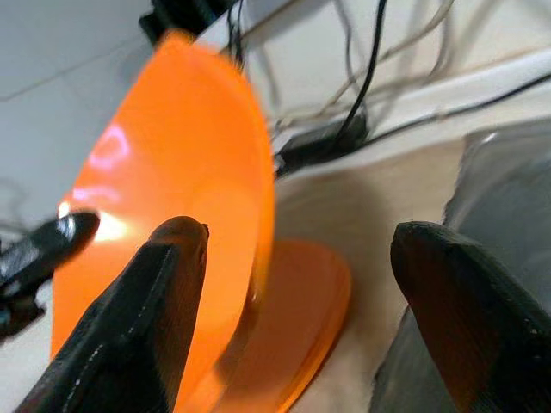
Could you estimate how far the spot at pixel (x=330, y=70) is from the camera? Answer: 49.1 centimeters, roughly.
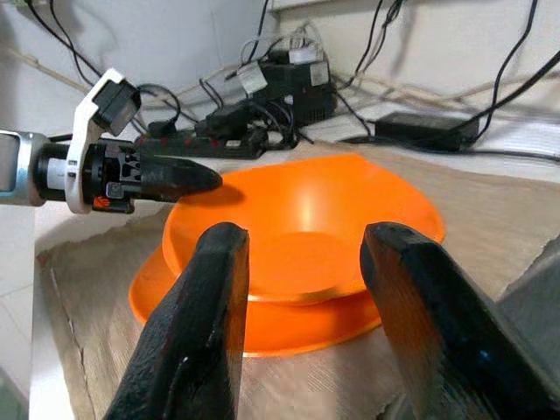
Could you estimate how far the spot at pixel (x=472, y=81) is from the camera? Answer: 48.8 centimeters, roughly.
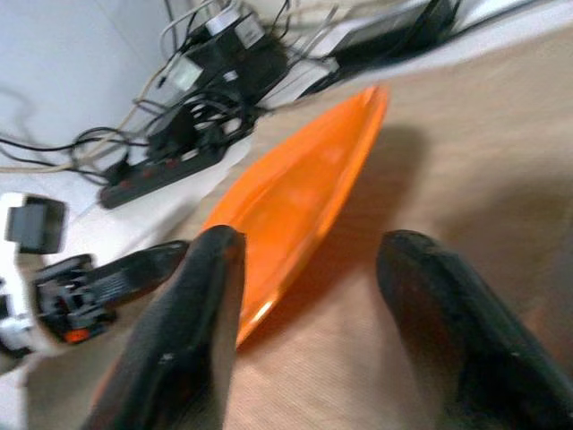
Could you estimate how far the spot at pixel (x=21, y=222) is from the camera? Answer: 25.4 centimeters, roughly.
